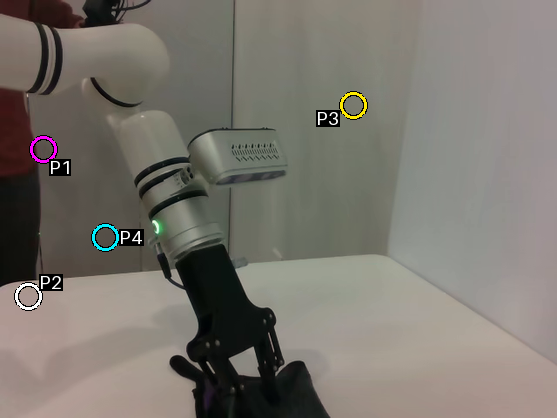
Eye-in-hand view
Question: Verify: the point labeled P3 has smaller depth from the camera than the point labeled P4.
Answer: yep

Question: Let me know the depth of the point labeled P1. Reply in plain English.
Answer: The camera depth at the point labeled P1 is 185.0 centimetres.

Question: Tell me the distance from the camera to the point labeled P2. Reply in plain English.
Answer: In camera coordinates, the point labeled P2 has a depth of 65.5 centimetres.

